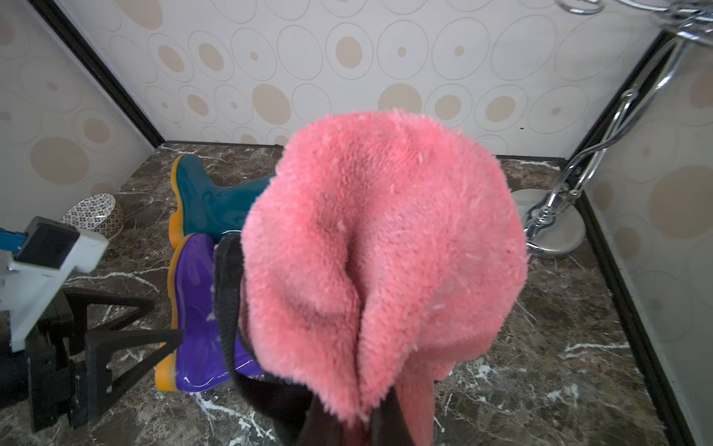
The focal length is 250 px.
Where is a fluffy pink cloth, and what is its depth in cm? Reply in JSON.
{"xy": [384, 239], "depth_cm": 7.5}
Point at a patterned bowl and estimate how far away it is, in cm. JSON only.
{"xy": [95, 214], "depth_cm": 57.3}
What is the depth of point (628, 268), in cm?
46.4
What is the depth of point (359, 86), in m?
0.580
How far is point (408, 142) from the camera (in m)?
0.078
